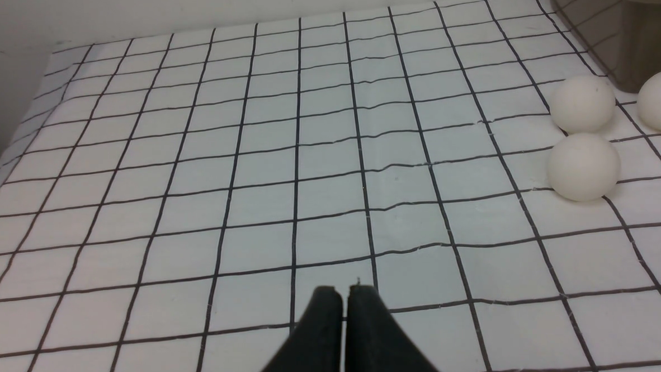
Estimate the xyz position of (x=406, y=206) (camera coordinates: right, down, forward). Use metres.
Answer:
(0.046, 0.012, 0.302)

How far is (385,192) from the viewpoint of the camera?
31.4 centimetres

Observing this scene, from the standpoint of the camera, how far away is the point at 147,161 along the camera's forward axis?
372mm

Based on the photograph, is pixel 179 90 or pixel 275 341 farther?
pixel 179 90

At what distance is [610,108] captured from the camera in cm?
31.6

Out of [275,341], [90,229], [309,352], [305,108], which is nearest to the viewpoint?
[309,352]

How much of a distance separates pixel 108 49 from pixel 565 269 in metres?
0.47

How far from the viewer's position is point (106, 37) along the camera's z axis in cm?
52.8

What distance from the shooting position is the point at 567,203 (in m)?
0.29

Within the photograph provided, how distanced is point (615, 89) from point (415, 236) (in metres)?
0.19

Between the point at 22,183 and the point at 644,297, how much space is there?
40.0 centimetres

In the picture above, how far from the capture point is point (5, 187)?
0.37 meters

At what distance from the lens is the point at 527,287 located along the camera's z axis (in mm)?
250

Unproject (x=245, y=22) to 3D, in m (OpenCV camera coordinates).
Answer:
(-0.087, -0.168, 0.523)

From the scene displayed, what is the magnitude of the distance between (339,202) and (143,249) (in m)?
0.12

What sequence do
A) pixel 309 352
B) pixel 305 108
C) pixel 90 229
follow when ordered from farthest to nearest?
pixel 305 108, pixel 90 229, pixel 309 352

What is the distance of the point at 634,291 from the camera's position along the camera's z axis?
0.790 feet

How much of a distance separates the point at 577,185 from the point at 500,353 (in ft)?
0.35

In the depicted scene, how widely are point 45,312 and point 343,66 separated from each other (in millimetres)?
289

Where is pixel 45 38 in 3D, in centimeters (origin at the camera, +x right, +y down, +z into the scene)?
(-29.2, -15.1, 52.5)

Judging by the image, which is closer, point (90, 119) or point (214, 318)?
point (214, 318)

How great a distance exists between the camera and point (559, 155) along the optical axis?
283mm

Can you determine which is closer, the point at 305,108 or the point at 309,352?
the point at 309,352
